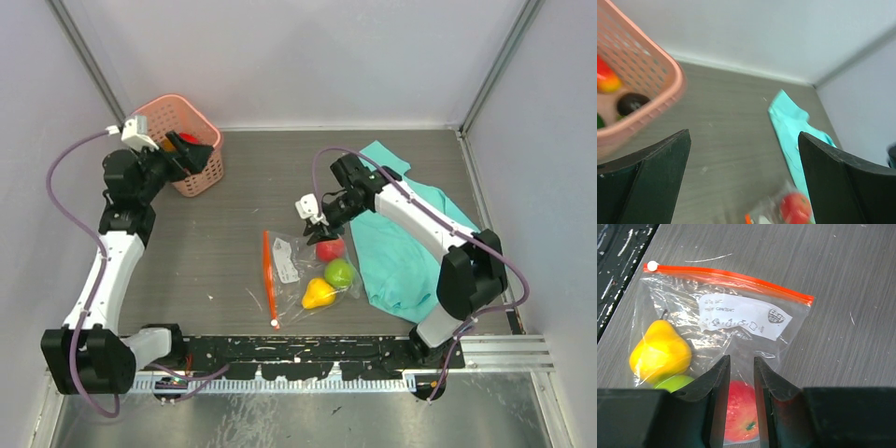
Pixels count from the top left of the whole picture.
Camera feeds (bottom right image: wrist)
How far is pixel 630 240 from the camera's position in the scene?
0.29m

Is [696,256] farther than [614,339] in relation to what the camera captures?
Yes

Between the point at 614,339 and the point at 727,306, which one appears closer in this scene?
the point at 727,306

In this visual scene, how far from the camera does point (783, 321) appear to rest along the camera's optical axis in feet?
0.83

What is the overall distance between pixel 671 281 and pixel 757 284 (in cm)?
15.0

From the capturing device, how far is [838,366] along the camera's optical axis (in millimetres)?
325

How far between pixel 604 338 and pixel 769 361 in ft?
0.85

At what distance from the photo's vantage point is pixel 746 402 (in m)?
0.23

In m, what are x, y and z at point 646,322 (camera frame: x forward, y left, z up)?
(0.287, 0.153, 0.024)

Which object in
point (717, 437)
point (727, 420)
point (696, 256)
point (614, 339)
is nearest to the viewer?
point (717, 437)

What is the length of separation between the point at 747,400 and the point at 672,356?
0.11 m

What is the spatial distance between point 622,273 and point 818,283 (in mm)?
330

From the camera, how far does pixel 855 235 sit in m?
0.35

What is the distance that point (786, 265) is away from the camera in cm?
32.6

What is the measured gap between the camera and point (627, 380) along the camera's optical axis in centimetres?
27.7

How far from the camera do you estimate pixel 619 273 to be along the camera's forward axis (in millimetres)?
287

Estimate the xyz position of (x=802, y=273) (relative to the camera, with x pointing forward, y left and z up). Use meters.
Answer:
(0.329, -0.106, 0.116)
